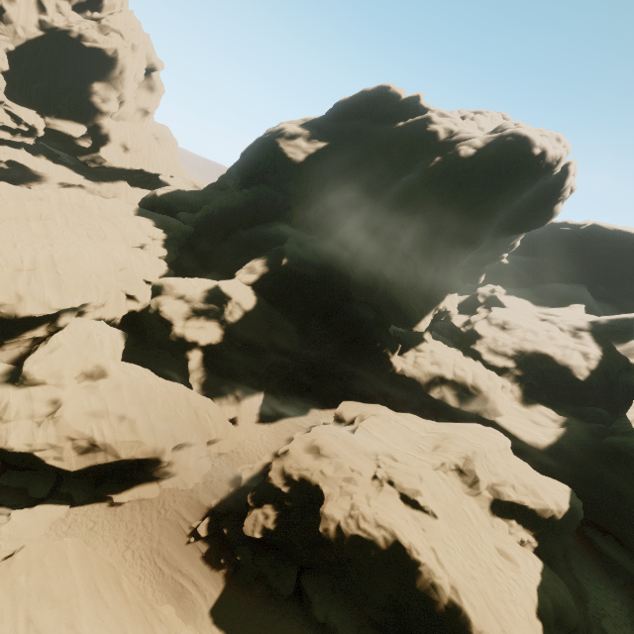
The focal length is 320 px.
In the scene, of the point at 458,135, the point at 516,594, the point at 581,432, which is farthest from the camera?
the point at 458,135

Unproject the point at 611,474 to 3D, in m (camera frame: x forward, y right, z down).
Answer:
(29.23, 27.18, 14.48)

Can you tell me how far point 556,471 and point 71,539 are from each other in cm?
3818

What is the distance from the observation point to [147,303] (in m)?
32.6

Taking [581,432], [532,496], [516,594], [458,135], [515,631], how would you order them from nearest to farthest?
[515,631] → [516,594] → [532,496] → [581,432] → [458,135]

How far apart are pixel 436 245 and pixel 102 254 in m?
36.5

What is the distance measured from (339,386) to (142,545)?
23343 millimetres

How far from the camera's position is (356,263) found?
40.8m

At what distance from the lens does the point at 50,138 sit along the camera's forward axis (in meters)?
72.0

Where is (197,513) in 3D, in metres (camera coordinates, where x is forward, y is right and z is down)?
(20.88, -7.86, 12.95)

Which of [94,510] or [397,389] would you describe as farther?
[397,389]

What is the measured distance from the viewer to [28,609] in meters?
11.4

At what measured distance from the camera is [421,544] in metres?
16.0

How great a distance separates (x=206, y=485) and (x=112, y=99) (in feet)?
288

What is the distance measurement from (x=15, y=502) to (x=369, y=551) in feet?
70.6

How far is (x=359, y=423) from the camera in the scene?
25188mm

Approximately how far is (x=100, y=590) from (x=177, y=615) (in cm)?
500

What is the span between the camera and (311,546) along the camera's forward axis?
57.0ft

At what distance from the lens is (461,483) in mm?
19938

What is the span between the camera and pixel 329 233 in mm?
43312

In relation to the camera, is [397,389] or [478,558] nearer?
[478,558]

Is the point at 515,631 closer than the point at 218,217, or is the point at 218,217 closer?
the point at 515,631

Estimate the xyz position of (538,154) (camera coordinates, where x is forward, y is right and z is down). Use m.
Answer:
(34.62, 24.18, -17.80)
